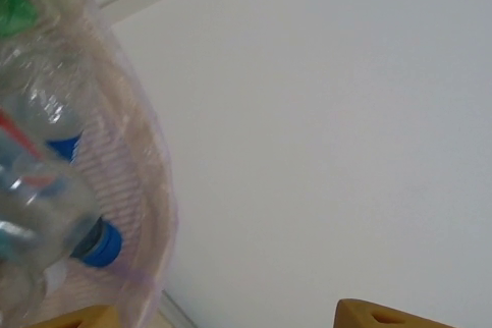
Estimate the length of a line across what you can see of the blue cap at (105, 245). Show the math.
Real span ≈ 2.7 cm
Edge pixels: (94, 266), (115, 228)
Apparent span = √((115 - 94)² + (266 - 228)²) = 43 px
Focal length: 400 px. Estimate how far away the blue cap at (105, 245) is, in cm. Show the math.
Distance = focal length × real span / apparent span = 400 × 2.7 / 43 = 25.1 cm
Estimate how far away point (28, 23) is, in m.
0.215
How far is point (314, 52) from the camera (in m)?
0.505
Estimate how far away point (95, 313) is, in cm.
8.5
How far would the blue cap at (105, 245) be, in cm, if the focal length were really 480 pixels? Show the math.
Distance = focal length × real span / apparent span = 480 × 2.7 / 43 = 30.1 cm
